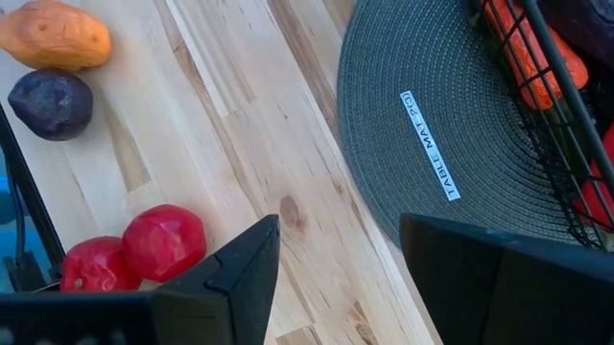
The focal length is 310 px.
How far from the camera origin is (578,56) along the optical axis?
0.579ft

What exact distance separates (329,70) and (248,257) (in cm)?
23.3

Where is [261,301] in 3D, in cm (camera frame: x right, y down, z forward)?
(-1.2, 3.2, 7.7)

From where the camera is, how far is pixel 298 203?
282mm

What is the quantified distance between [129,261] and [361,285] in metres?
0.199

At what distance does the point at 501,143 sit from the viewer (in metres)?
0.250

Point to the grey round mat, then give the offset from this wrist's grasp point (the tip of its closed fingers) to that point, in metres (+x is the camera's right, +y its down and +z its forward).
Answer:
(421, 144), offset (0.082, -0.043, 0.151)

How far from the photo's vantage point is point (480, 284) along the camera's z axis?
0.211ft

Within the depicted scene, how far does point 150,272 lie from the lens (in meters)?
0.255

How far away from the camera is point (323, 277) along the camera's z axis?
0.921 feet

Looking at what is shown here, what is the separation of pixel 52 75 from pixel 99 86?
42mm

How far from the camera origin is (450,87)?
25.6 centimetres

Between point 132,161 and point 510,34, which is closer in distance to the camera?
point 510,34

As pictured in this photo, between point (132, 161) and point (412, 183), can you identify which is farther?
point (132, 161)

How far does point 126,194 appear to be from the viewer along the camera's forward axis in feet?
1.032

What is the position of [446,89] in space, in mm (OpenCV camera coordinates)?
(112, -69, 256)

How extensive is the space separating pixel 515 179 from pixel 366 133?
0.415 feet

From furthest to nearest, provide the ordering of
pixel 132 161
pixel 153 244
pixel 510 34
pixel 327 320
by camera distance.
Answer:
pixel 132 161, pixel 327 320, pixel 153 244, pixel 510 34
